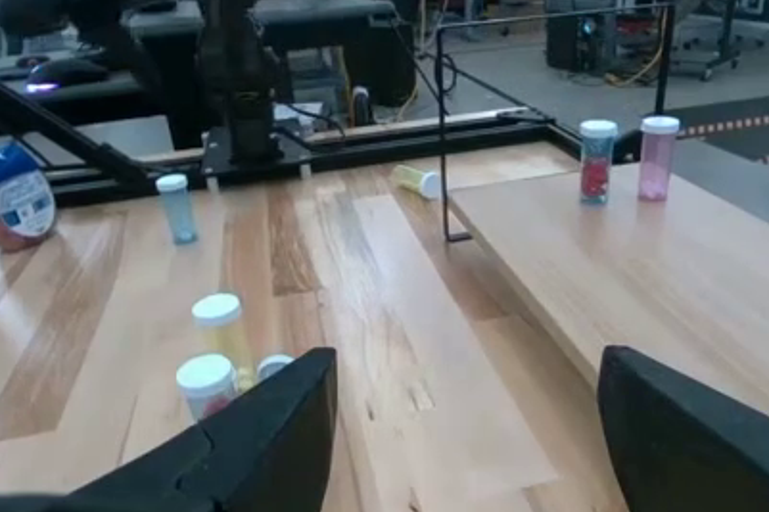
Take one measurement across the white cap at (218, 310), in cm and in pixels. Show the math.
Actual size ≈ 2.8 cm
Endpoints: (192, 310), (240, 310)
Apparent size = 240 - 192 = 48 px
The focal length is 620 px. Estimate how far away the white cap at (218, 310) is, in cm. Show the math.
Distance from the camera = focal length · actual size / apparent size = 620 · 2.8 / 48 = 36.2 cm
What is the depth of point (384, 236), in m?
0.57
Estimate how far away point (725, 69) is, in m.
4.75
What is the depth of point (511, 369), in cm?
38.2
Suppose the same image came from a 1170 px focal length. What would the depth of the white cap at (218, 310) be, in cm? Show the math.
Distance from the camera = focal length · actual size / apparent size = 1170 · 2.8 / 48 = 68.2 cm
